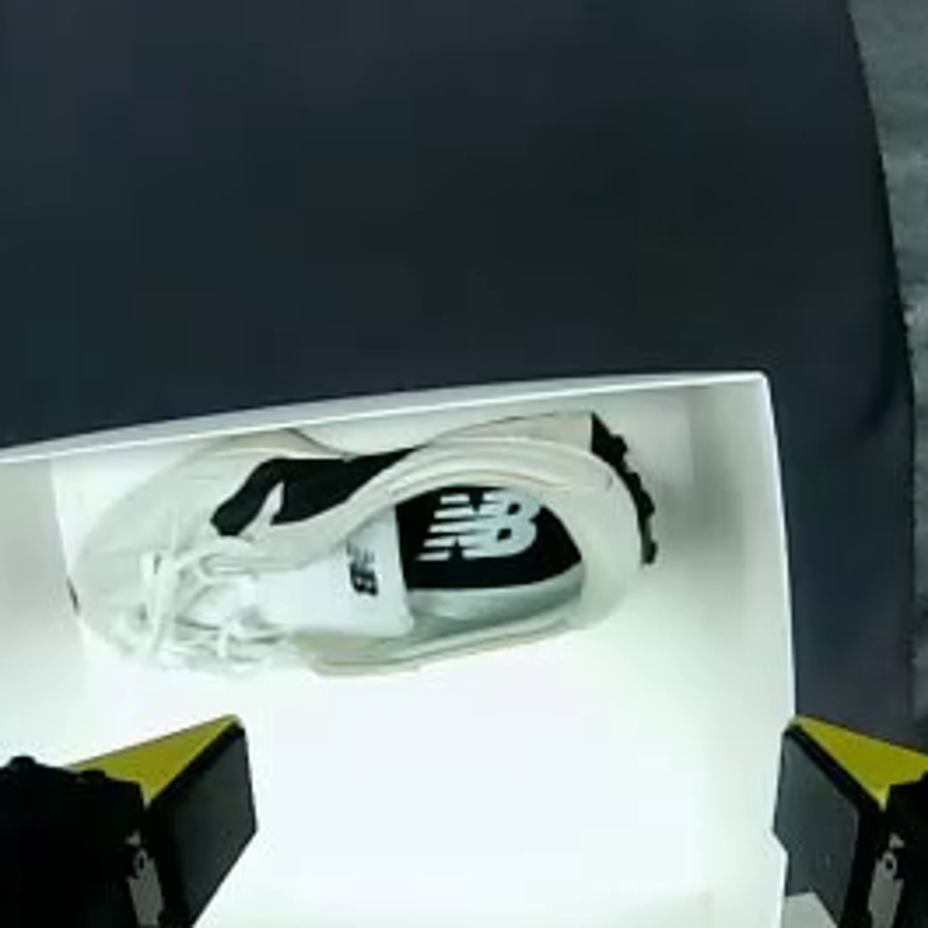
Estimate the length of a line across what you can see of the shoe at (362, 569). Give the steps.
Actual size ≈ 8.8 cm
Edges: (355, 456), (369, 670)
Apparent size = √((369 − 355)² + (670 − 456)²) = 214 px
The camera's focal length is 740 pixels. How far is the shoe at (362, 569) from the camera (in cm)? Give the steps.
Depth = focal length × actual size / apparent size = 740 × 8.8 / 214 = 30.4 cm
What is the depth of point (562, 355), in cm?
35.3
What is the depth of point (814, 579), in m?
0.353
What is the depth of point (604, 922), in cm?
36.1
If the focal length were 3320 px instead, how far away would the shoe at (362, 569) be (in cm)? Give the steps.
Depth = focal length × actual size / apparent size = 3320 × 8.8 / 214 = 136.5 cm
